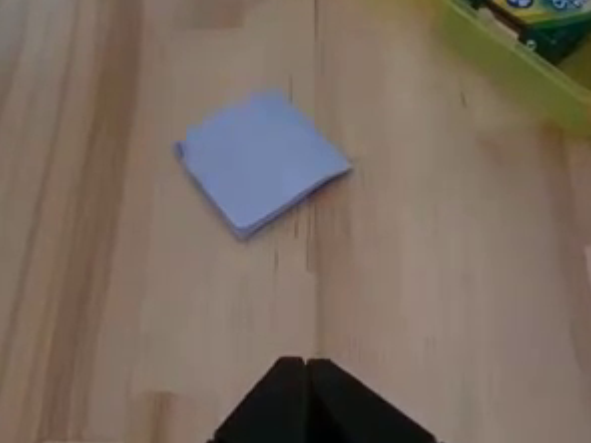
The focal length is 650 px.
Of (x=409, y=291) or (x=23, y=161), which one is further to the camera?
(x=23, y=161)

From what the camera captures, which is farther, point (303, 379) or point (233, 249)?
point (233, 249)

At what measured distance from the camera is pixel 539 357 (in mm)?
312

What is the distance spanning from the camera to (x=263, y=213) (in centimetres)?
34.9

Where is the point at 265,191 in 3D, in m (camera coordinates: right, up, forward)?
(-0.017, 0.016, 0.356)

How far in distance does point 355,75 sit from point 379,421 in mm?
346

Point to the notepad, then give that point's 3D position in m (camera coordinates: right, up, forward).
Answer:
(261, 161), at (-0.020, 0.033, 0.367)

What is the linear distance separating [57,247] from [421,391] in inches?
8.24

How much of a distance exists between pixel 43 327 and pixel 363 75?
237 mm

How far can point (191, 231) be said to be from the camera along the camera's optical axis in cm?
35.5

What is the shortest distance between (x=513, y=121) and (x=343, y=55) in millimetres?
109

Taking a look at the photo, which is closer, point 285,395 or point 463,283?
point 285,395

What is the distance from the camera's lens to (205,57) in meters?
0.419

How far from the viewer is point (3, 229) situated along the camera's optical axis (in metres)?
0.361

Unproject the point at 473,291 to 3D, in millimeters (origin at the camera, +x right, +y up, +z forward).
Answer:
(89, -36, 330)

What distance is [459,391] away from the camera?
12.00 inches

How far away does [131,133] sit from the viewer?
39.2cm

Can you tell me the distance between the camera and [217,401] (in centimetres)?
30.6
